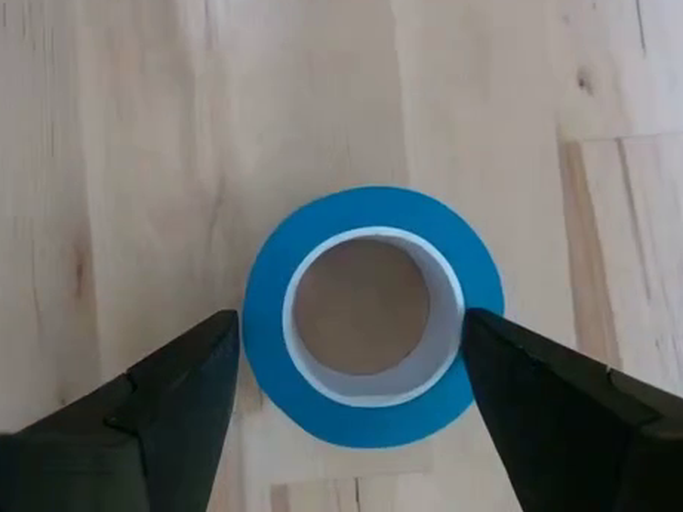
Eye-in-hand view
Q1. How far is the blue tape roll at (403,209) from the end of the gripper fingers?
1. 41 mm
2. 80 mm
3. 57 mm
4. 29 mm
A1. 4.

